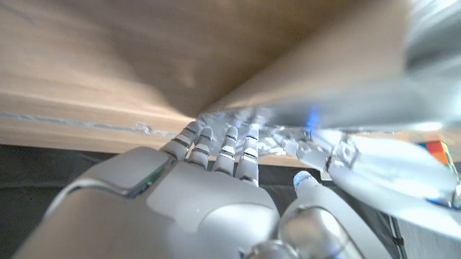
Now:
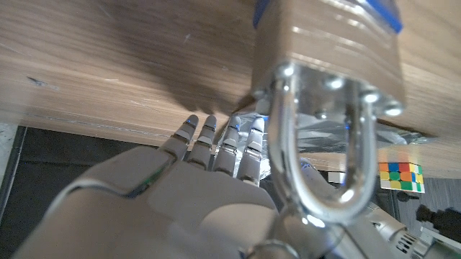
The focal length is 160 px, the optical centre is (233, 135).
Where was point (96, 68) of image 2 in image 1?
out of view
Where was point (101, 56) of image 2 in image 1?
out of view
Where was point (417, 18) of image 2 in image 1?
out of view
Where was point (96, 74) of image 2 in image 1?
out of view
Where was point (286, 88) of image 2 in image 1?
moved
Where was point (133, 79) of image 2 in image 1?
out of view
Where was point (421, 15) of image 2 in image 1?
out of view
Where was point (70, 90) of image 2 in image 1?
out of view
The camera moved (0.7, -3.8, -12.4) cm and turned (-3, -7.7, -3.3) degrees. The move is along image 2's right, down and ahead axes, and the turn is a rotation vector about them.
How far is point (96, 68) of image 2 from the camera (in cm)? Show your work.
In image 1: out of view, so can't triangulate
Depth ≈ 13.3 cm
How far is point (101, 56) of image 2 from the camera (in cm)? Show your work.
In image 1: out of view, so can't triangulate
Depth ≈ 11.7 cm
